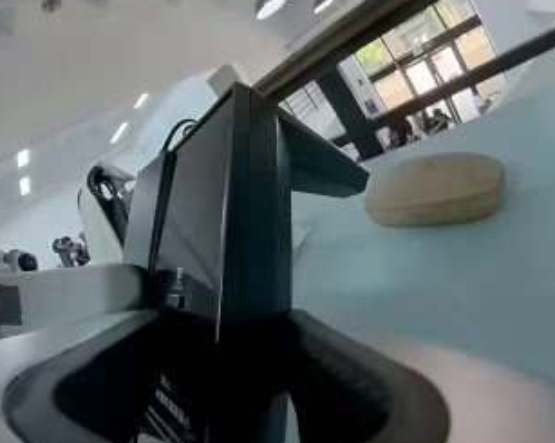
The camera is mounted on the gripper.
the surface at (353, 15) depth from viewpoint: 460 millimeters.
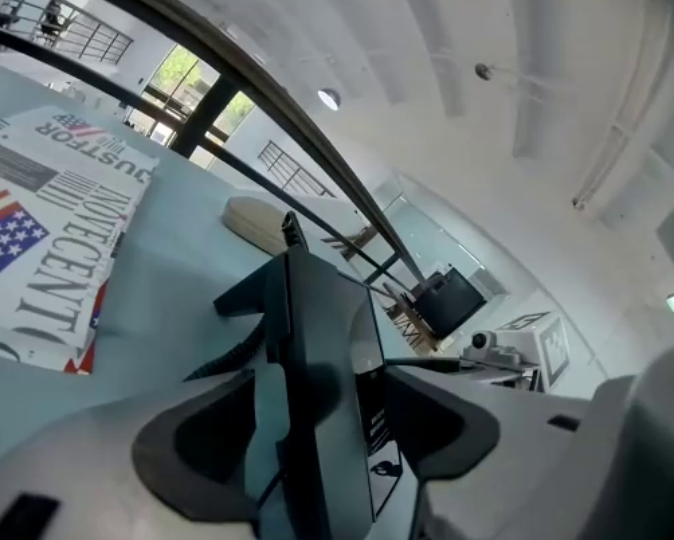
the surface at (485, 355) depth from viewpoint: 176 millimeters.
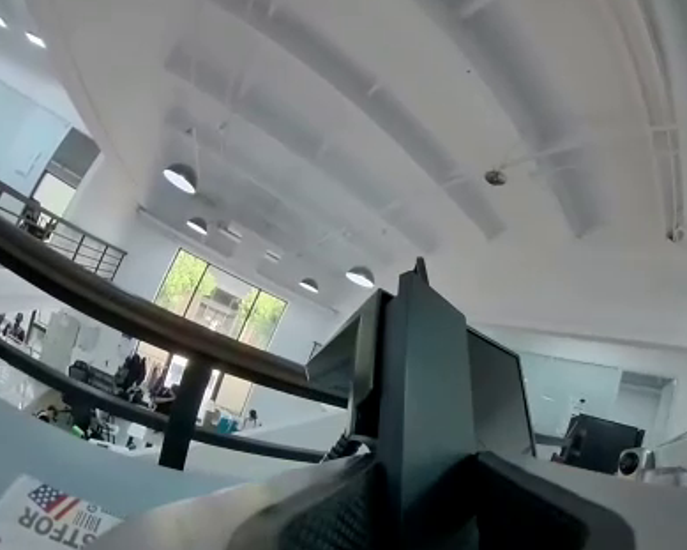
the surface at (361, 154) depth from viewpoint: 3899 millimeters.
